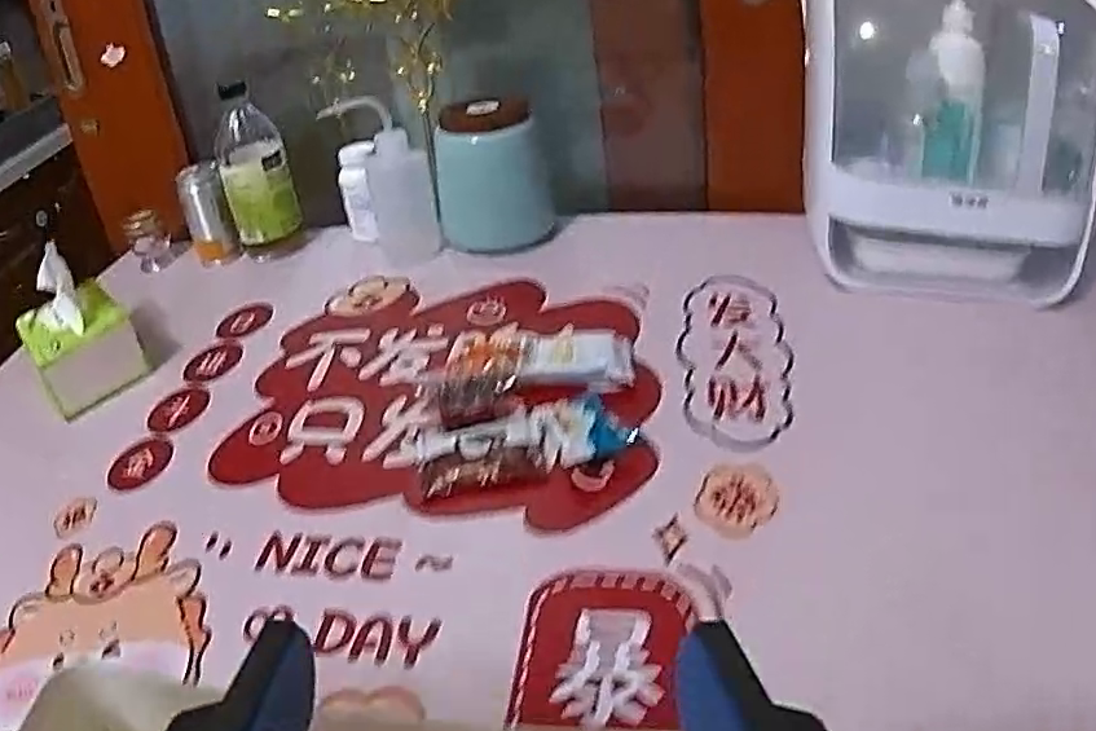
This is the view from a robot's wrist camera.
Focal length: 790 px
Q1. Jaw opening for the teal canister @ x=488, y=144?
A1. 10.4 cm

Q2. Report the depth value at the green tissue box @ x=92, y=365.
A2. 62.8 cm

